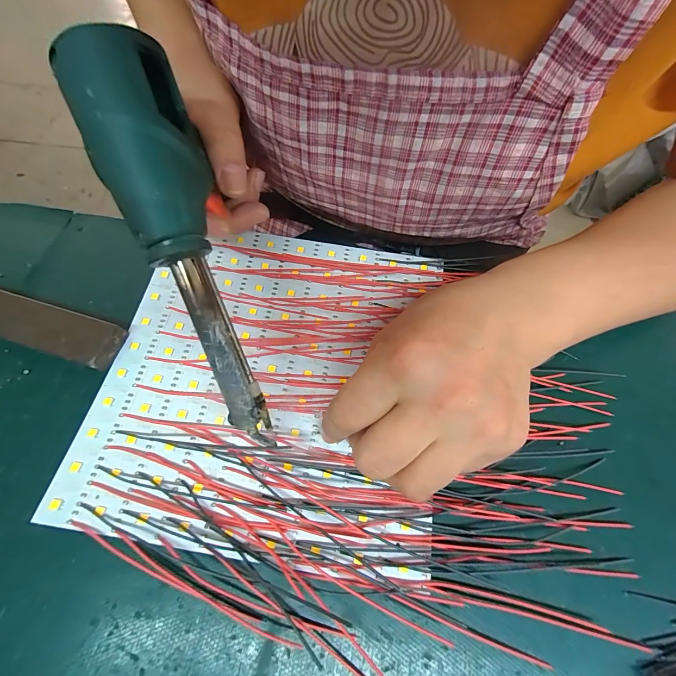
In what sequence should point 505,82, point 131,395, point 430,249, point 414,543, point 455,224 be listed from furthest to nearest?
point 430,249 > point 455,224 > point 131,395 > point 414,543 > point 505,82

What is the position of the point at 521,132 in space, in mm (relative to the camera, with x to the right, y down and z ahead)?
(91, -102, 162)

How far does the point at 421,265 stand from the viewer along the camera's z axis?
25.1 centimetres

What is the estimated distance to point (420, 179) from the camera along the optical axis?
200mm

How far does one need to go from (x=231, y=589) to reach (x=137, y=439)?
0.324 feet

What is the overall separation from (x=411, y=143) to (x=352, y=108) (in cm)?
3.7

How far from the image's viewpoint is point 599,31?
0.415 ft

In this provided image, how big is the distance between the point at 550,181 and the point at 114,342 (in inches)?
10.97

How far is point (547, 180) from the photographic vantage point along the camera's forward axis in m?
0.180

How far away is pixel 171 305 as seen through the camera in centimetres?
23.4

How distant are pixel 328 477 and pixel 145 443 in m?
0.111

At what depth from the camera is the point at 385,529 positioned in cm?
18.1

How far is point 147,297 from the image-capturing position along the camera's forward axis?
23.7 centimetres

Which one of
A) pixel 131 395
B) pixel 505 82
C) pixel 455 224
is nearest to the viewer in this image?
pixel 505 82

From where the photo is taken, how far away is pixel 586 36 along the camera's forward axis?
0.130m

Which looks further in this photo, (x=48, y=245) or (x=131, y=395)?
(x=48, y=245)

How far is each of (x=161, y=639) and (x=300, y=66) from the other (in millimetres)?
288

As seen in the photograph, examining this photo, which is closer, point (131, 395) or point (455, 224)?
point (131, 395)

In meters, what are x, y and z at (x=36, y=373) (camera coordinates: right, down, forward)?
(-0.196, 0.023, 0.212)

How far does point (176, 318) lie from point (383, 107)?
18.4 centimetres

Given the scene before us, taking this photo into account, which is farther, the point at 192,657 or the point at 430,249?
the point at 430,249

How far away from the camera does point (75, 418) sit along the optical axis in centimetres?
19.9

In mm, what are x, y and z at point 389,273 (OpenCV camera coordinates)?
(39, -49, 250)
